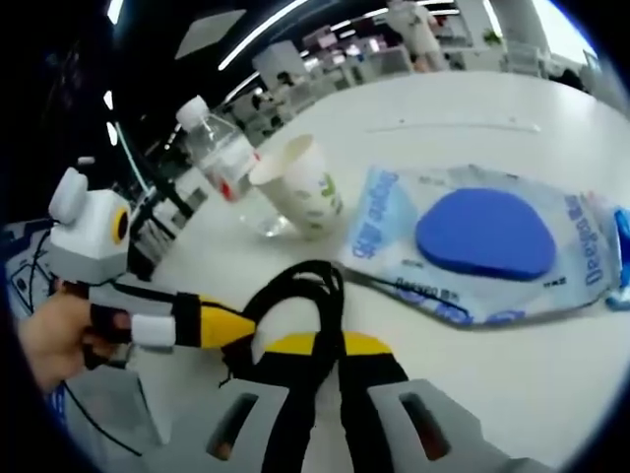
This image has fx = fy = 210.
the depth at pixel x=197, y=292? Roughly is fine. I'd say 247 mm.
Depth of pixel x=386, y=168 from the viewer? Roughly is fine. About 228 mm from the camera.
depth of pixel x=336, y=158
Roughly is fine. Looks like 304 mm.
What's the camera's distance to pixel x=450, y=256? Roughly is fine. I'd say 115 mm.
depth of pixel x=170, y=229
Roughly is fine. About 1340 mm from the camera.
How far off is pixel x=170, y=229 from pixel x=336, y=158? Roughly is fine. 1625 mm
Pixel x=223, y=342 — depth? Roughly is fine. Depth: 122 mm.
